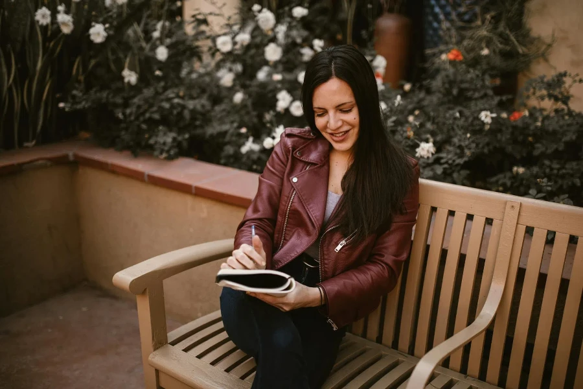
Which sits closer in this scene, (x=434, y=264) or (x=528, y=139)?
(x=434, y=264)

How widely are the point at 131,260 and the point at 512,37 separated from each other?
119 inches

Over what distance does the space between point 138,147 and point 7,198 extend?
844 millimetres

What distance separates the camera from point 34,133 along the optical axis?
353 centimetres

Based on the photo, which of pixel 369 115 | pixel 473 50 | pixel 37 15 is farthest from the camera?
pixel 473 50

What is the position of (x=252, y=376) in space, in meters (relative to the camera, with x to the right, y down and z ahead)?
(-0.14, 0.67, 1.87)

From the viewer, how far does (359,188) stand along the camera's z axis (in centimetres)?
191

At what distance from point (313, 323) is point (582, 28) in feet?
9.39

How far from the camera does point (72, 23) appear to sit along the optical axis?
331cm

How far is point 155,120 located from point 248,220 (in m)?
1.69

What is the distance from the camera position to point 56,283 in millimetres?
3477

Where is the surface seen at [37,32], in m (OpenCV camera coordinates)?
(-1.61, -1.03, 3.21)

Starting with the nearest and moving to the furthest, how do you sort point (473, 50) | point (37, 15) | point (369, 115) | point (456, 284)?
point (369, 115)
point (456, 284)
point (37, 15)
point (473, 50)

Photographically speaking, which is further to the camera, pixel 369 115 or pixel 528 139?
pixel 528 139

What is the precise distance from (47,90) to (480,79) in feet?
9.28

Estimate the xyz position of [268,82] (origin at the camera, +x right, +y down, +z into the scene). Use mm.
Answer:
(-160, -782, 3527)

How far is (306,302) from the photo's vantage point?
5.66ft

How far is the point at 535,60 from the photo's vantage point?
142 inches

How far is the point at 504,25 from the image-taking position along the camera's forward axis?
143 inches

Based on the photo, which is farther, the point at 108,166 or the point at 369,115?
the point at 108,166

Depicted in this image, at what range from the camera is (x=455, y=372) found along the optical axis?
1.95m

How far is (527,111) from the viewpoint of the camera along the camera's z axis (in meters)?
2.93

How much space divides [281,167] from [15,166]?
6.23 ft
